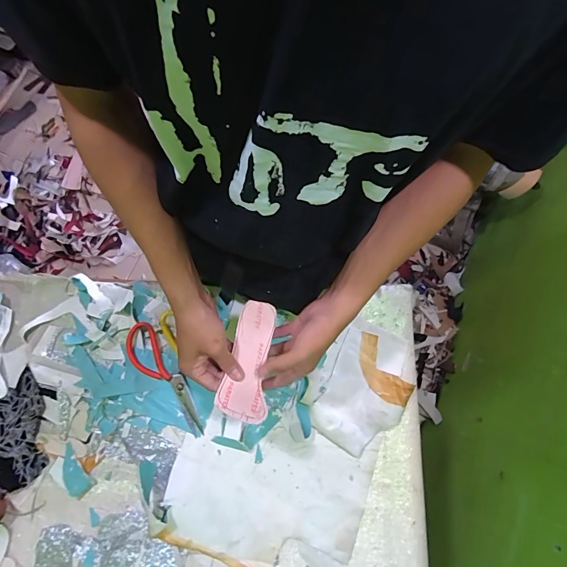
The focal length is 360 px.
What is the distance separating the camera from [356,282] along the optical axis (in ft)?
1.48

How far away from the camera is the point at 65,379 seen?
61.8 cm

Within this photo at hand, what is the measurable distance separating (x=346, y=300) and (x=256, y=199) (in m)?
0.20

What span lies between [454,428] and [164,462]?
2.761ft

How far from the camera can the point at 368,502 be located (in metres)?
0.60

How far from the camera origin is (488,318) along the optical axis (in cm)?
112.9

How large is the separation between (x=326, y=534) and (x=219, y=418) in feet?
0.81

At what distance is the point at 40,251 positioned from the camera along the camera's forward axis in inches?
56.58

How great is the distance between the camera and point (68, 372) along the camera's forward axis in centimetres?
62.7

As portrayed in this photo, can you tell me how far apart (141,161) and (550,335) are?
3.129 feet

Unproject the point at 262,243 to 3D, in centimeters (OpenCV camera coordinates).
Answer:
(-2.1, -4.3, 37.1)

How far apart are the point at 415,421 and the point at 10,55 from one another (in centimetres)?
177.5

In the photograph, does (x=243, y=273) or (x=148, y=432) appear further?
(x=148, y=432)

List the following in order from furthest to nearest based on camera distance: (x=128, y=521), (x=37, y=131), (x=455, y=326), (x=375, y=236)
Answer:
(x=37, y=131), (x=455, y=326), (x=128, y=521), (x=375, y=236)

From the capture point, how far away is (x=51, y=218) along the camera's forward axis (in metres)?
1.47

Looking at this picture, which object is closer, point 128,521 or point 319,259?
point 319,259

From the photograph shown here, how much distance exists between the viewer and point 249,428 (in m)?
0.62

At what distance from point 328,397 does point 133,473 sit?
341mm

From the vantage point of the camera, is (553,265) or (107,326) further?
(553,265)

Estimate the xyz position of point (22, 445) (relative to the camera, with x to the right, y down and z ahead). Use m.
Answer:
(-0.419, 0.259, 0.590)

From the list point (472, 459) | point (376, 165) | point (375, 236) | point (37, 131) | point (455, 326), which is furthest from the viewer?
point (37, 131)

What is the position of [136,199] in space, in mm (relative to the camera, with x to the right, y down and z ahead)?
(-162, -94, 394)

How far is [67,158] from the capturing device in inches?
60.49
